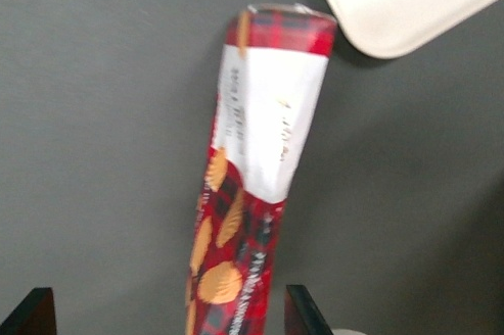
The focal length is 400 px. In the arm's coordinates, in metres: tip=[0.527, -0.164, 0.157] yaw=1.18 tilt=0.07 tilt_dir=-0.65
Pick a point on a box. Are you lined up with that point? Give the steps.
Box: at (249, 189)
Going straight down, the gripper lands at: (182, 186)
Offset right in the image: about 0.039 m
Offset up in the image: about 0.028 m
Image right, in the arm's axes = (cos(yaw), sin(yaw)) = (cos(1.18), sin(1.18)) = (0.381, 0.925)
Image up, in the arm's axes = (-sin(yaw), cos(yaw)) = (-0.925, 0.381)
Move = offset right * image right + offset up * image up = 0.039 * (0.381, 0.925) + 0.028 * (-0.925, 0.381) = (-0.011, 0.047) m
Goal = tip + move = (0.527, -0.164) + (-0.011, 0.047) = (0.516, -0.117) m
Distance to move = sqrt((-0.011)^2 + 0.047^2) = 0.048 m
Lined up (within 0.02 m)? 0.048 >= 0.02, so no
